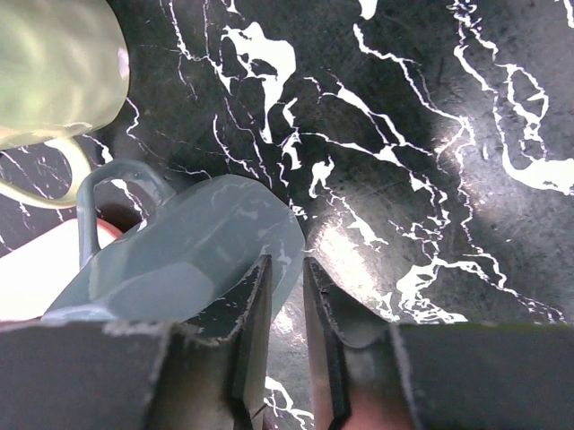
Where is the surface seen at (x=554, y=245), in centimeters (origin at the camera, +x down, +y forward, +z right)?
(1.2, 16.2, 12.4)

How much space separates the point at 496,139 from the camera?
0.153 metres

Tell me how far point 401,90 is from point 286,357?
0.185 meters

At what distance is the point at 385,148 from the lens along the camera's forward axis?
16.9cm

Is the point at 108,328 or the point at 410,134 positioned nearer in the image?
the point at 108,328

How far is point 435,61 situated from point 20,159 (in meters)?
0.273

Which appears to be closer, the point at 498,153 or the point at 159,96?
the point at 498,153

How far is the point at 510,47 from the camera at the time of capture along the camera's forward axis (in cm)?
13.9

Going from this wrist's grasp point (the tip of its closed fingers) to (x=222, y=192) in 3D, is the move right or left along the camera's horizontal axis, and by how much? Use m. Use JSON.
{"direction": "left", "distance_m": 0.032}

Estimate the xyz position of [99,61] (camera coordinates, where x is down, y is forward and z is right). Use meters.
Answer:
(-0.078, 0.172, -0.095)

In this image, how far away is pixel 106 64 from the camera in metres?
0.177

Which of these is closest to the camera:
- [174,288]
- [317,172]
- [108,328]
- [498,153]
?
[108,328]

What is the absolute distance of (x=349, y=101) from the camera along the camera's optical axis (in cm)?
16.5

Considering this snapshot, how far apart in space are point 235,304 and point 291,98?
11.5 cm

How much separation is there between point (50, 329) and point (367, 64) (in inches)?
6.19

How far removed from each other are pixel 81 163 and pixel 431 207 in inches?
7.94

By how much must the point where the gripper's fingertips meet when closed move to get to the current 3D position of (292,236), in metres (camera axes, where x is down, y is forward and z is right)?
(-0.010, 0.043, 0.003)

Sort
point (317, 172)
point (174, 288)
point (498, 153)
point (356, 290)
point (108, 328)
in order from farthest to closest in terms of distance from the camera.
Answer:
1. point (356, 290)
2. point (317, 172)
3. point (498, 153)
4. point (174, 288)
5. point (108, 328)

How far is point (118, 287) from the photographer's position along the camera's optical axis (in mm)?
118

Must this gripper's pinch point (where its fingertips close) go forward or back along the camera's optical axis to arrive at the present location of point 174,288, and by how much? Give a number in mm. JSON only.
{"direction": "back", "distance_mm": 24}

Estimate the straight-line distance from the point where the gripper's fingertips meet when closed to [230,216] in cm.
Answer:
3.6

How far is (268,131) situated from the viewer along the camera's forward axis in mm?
183

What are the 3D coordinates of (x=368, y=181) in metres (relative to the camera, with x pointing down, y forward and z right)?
(-0.019, 0.178, 0.039)

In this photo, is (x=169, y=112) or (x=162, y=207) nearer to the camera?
(x=162, y=207)

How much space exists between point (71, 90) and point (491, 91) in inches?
7.44

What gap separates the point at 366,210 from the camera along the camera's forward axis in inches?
7.24

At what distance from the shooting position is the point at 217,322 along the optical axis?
0.264ft
